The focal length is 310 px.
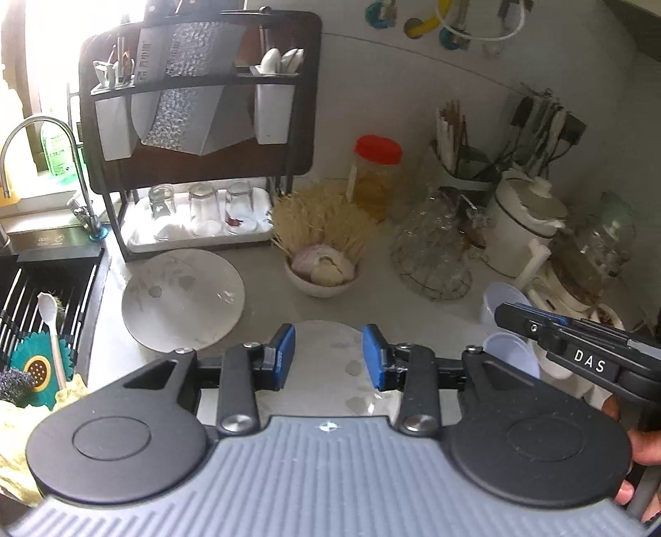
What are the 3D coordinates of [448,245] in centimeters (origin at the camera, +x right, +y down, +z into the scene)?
(18.5, -2.4, 47.3)

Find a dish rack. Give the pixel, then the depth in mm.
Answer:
[200,83], 310 mm

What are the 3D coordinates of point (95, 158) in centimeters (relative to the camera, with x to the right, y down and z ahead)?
(-32.1, -13.9, 31.4)

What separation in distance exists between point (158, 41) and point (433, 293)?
0.568m

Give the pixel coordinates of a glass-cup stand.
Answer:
(434,252)

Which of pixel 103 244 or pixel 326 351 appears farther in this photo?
pixel 103 244

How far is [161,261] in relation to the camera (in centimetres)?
43.4

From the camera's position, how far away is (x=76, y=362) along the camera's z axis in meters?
0.322

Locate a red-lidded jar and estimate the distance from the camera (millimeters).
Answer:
(376,174), 567 millimeters

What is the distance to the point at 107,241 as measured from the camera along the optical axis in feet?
1.548

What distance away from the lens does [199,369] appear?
0.092 meters

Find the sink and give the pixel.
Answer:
(51, 238)

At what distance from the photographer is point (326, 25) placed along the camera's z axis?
416mm

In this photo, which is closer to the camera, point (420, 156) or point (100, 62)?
point (100, 62)

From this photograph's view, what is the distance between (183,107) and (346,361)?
39.3 centimetres

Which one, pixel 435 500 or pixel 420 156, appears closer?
pixel 435 500

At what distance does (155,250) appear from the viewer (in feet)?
1.525

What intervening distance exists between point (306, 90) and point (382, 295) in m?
0.363

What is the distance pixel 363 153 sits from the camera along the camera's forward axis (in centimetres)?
55.0

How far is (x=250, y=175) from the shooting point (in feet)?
1.572

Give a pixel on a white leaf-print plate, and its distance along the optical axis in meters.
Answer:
[326, 355], 0.400 meters

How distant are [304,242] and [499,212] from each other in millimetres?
413
